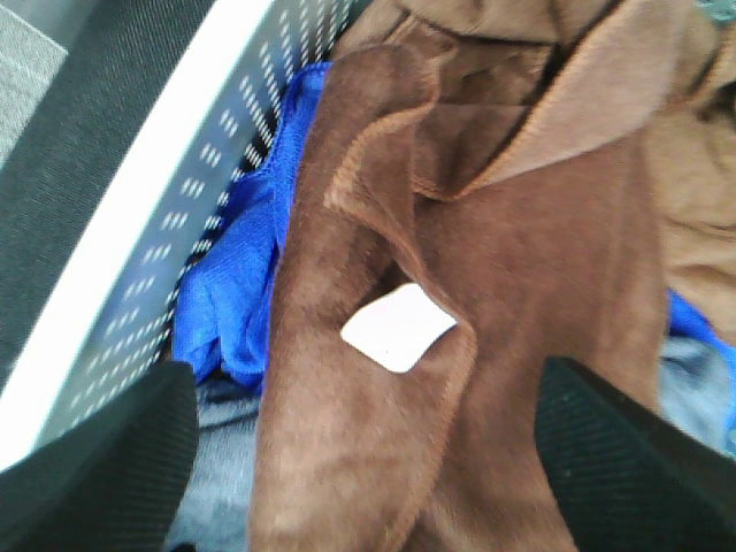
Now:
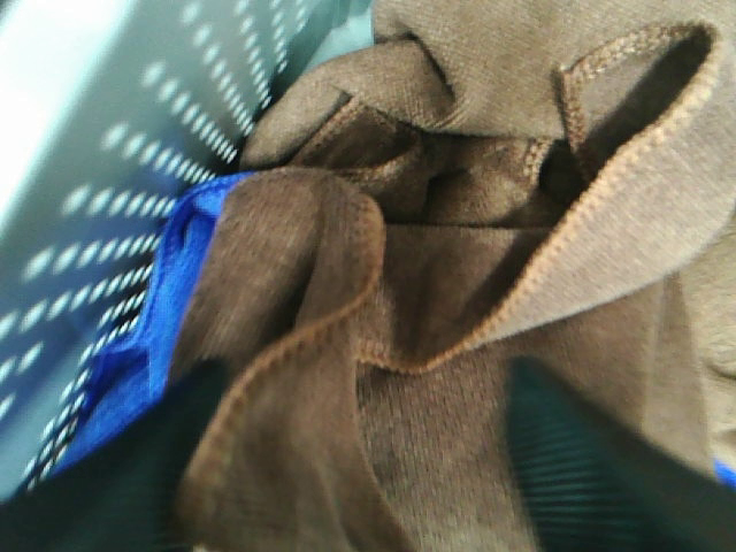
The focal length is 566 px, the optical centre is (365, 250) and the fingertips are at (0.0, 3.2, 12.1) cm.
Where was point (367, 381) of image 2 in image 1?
[418, 206]
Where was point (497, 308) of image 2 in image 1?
[509, 146]
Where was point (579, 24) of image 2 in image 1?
out of view
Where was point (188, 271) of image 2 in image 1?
[303, 119]
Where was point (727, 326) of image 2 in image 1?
[680, 188]
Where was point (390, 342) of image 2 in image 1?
[435, 180]
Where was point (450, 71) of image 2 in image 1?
out of view
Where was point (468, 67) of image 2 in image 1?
out of view
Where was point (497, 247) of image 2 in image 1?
[510, 117]
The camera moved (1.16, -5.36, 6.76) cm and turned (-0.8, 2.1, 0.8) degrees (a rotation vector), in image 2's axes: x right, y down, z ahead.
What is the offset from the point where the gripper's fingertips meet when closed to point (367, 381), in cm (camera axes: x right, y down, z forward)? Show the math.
Same point in image 1: (418, 206)
Lens distortion: small
Corrected for the turn = (418, 206) rotated by (0.8, -2.1, -0.8) degrees = (397, 198)
Disparity in y = 198 - 381 = -183 px
Pixels from centre = 198 - 250 = -52 px
Depth = (focal length * move down - pixels from centre * move ahead) / disparity = (566 * (-5.36) - (-52) * 6.76) / (-183) = (-3033.76 - (-351.52)) / (-183) = -2682.24 / (-183) = 14.7 cm
Right of the camera = (x - centre x) * depth / focal length = (367 - 365) * 14.7 / 566 = 0.1 cm
Down from the camera = (y - centre y) * depth / focal length = (381 - 250) * 14.7 / 566 = 3.4 cm
From the fingertips = (right, down, depth) - fingertips = (0.1, 3.4, 14.7) - (0.0, 3.2, 12.1) = (0.1, 0.2, 2.6) cm
Is that point where the fingertips would close? no
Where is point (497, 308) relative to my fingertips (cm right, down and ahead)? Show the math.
Same point in image 1: (509, 146)
Lens distortion: small
Corrected for the turn = (509, 146) rotated by (0.8, -2.1, -0.8) degrees = (486, 137)
Disparity in y = 137 - 308 = -171 px
Pixels from centre = 137 - 250 = -113 px
Depth = (focal length * move down - pixels from centre * move ahead) / disparity = (566 * (-5.36) - (-113) * 6.76) / (-171) = (-3033.76 - (-763.88)) / (-171) = -2269.88 / (-171) = 13.3 cm
Right of the camera = (x - centre x) * depth / focal length = (497 - 365) * 13.3 / 566 = 3.1 cm
Down from the camera = (y - centre y) * depth / focal length = (308 - 250) * 13.3 / 566 = 1.4 cm
From the fingertips = (right, down, depth) - fingertips = (3.1, 1.4, 13.3) - (0.0, 3.2, 12.1) = (3.1, -1.8, 1.2) cm
Is that point where the fingertips would close? no
